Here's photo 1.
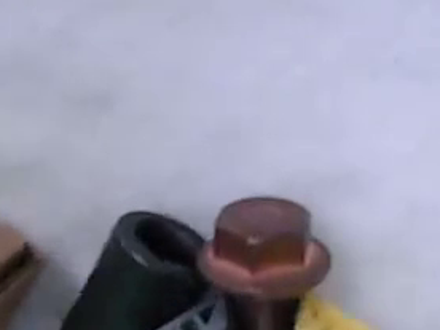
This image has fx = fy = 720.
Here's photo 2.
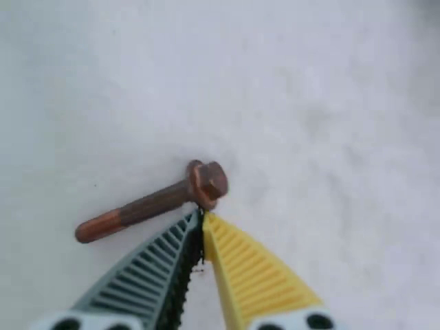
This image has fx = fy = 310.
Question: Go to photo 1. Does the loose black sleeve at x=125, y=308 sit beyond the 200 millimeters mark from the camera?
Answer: No

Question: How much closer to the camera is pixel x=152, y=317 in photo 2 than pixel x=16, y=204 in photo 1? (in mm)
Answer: 55 millimeters

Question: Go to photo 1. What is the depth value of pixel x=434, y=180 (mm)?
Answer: 123 millimeters

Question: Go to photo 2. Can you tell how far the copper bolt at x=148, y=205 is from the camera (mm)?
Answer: 132 millimeters

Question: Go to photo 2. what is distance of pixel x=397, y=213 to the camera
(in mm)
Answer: 129 millimeters

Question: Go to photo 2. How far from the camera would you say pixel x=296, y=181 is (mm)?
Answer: 129 millimeters

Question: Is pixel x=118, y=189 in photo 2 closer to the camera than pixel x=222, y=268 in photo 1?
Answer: No

